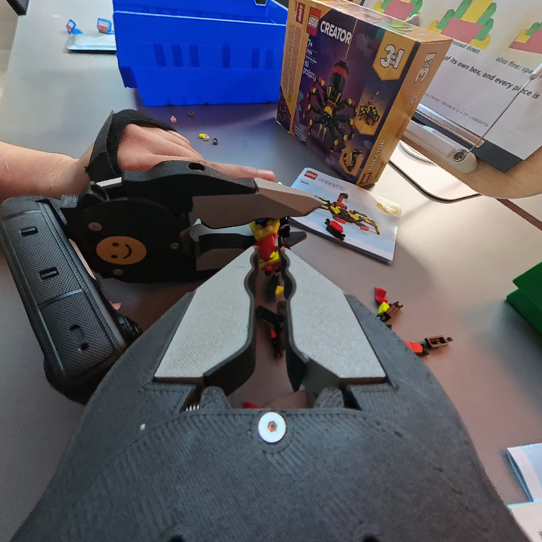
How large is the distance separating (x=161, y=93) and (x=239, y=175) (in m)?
0.322

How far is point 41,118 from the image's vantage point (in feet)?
1.011

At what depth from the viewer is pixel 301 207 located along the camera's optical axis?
0.547 ft

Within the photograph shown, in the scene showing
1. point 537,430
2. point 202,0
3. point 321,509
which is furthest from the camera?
point 202,0

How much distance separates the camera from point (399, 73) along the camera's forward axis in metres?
0.202

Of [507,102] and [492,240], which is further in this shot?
[492,240]

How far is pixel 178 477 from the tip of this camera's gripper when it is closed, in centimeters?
12.3

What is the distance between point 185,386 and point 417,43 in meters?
0.286

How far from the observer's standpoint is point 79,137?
0.969 feet

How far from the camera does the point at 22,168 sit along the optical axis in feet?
0.602

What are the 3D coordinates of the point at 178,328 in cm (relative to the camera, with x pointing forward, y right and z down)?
(7.8, -3.2, 2.0)

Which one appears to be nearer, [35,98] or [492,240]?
[492,240]

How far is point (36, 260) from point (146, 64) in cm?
36.0

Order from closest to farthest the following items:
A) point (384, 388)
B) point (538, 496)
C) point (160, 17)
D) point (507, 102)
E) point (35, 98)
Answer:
point (384, 388) < point (538, 496) < point (507, 102) < point (160, 17) < point (35, 98)

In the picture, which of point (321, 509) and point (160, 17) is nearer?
point (321, 509)

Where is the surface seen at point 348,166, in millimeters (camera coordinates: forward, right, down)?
(289, 99, -133)

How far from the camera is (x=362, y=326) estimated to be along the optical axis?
3.15 inches

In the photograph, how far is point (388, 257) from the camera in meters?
0.230

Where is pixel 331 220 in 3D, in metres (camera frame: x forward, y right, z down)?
(0.255, 0.068, -0.057)

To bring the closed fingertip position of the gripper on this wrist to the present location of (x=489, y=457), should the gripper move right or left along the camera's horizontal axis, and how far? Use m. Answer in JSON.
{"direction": "right", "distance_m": 0.142}

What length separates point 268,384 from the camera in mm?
157

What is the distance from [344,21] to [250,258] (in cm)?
27.7

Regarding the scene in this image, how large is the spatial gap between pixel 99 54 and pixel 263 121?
39.3 centimetres

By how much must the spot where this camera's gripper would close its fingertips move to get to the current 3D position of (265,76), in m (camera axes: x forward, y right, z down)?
(0.226, -0.009, -0.311)

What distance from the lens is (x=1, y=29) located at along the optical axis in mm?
2407

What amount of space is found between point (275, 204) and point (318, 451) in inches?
5.35

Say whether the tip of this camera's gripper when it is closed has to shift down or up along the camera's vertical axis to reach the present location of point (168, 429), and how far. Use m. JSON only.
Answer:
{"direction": "down", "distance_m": 0.048}
